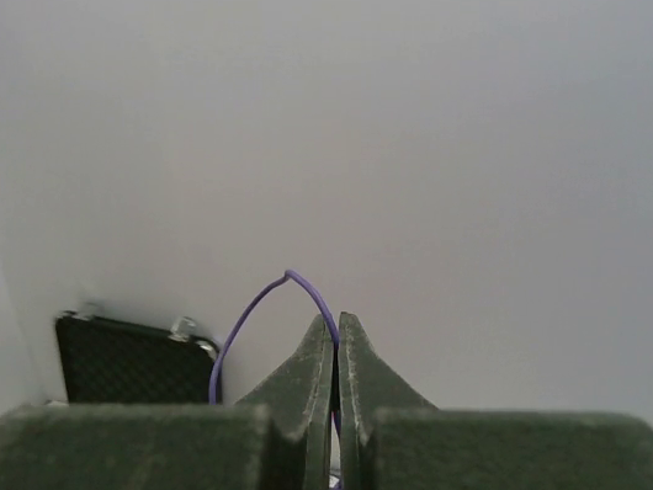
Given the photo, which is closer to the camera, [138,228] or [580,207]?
[580,207]

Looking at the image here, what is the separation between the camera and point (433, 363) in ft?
2.172

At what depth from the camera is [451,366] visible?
0.654 metres

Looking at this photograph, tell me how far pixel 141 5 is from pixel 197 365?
1.618 feet

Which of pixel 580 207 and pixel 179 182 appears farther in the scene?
pixel 179 182

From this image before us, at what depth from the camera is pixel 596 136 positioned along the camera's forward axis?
490mm

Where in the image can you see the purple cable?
[239, 324]

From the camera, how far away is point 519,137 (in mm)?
513

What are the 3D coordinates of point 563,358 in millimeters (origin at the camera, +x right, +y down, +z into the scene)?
(304, 146, 602)

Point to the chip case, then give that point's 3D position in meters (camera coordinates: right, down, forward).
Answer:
(132, 358), at (-0.312, 0.184, 0.780)

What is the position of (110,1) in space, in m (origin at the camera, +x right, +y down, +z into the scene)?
(-0.260, -0.292, 0.595)

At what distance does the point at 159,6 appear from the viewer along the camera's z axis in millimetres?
578

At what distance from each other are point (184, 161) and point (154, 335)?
277 millimetres

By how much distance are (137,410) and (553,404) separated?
0.709 meters

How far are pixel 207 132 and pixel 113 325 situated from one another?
360 mm

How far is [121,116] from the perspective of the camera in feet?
2.143

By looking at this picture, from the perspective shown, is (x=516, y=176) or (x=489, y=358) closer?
(x=516, y=176)

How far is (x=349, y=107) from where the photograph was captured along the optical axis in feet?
1.825

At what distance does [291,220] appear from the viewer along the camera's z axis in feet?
2.091
